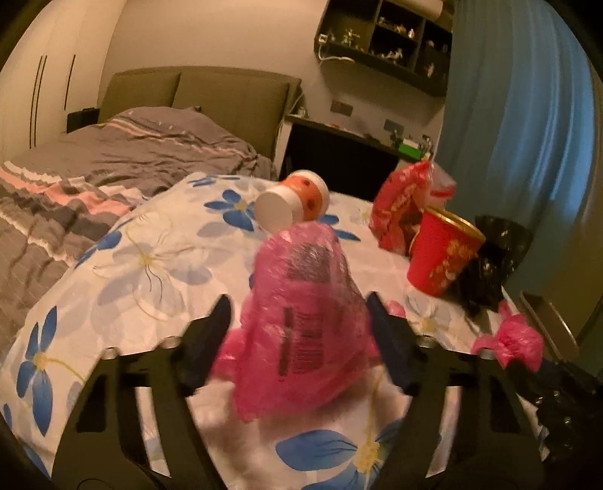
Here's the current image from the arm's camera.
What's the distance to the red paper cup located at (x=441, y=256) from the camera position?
196 millimetres

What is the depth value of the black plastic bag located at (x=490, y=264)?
215 millimetres

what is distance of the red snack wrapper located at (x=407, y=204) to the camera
267 millimetres

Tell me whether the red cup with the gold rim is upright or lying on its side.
Upright

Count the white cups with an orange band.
One

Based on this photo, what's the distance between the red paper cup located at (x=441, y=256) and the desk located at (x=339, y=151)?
1362 millimetres

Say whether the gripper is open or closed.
The gripper is open.

